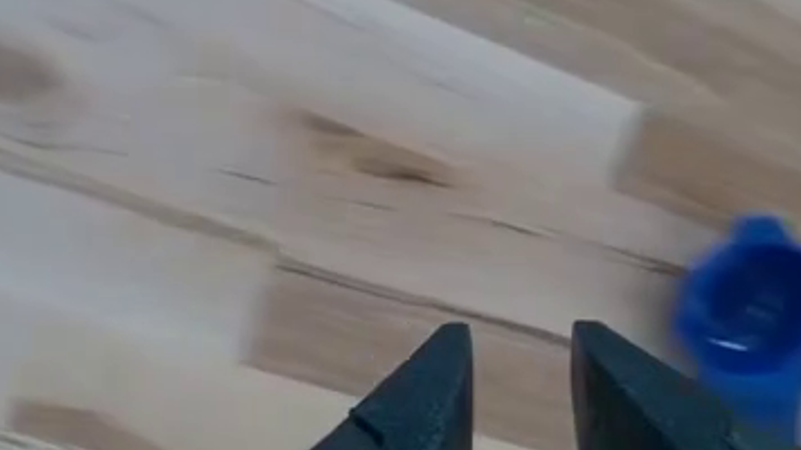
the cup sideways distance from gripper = right 9.4 centimeters
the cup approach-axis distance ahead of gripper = 14.0 centimeters
